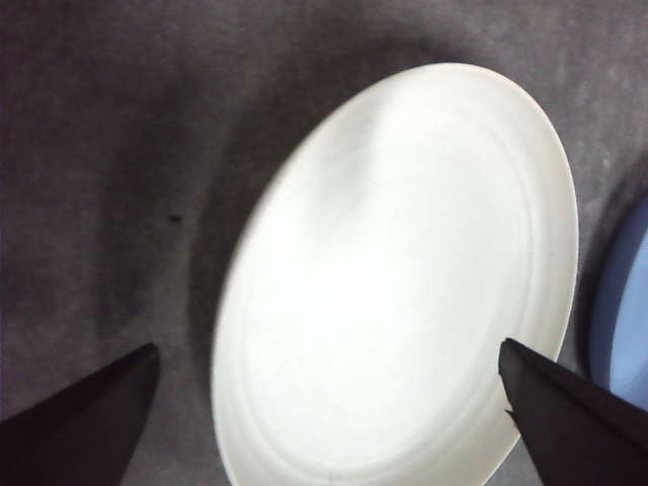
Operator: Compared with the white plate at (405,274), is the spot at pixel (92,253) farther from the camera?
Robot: no
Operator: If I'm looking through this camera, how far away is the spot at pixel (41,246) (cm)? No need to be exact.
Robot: approximately 13cm
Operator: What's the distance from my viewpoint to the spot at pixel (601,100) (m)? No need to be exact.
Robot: approximately 0.28m
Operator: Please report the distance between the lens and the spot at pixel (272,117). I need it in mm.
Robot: approximately 157mm
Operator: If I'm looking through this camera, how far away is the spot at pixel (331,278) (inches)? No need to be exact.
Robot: approximately 7in
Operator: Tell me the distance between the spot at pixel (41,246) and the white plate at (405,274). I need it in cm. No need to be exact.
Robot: approximately 14cm
